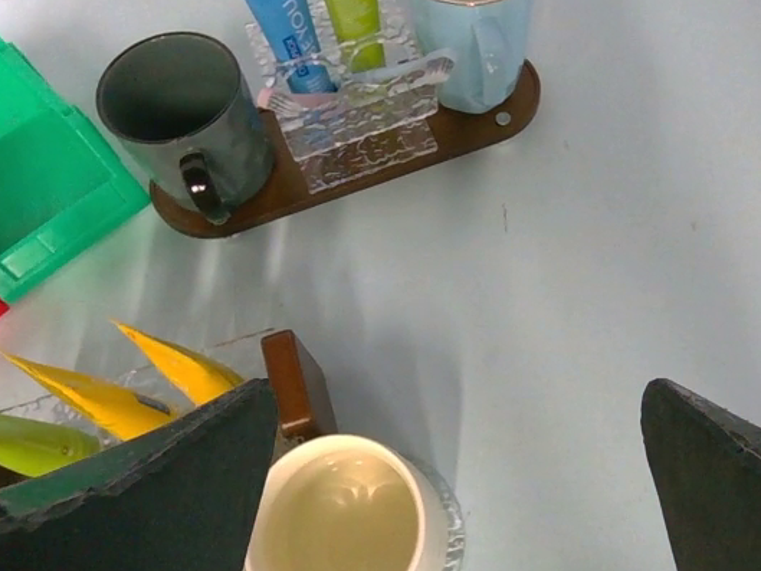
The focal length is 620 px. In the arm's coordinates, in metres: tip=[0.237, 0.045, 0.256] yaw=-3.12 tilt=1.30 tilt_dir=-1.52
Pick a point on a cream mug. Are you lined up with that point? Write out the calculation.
Cream mug: at (341, 541)
Where the gripper would land if lowered vertically: (489, 511)
Gap right in the image ≈ -0.084 m
Gap up in the image ≈ -0.019 m
Image right, in the arm's axes = (cos(yaw), sin(yaw)) = (cos(-3.12), sin(-3.12)) = (-1.000, -0.022)
Image up, in the arm's axes = (-sin(yaw), cos(yaw)) = (0.022, -1.000)
Move = gap right * image right + gap up * image up = -0.084 * (-1.000, -0.022) + (-0.019) * (0.022, -1.000) = (0.084, 0.021) m
Goal = tip + move = (0.237, 0.045) + (0.084, 0.021) = (0.321, 0.066) m
Distance to move = sqrt(0.084^2 + 0.021^2) = 0.087 m
Lined up (within 0.02 m)? 0.087 >= 0.02, so no
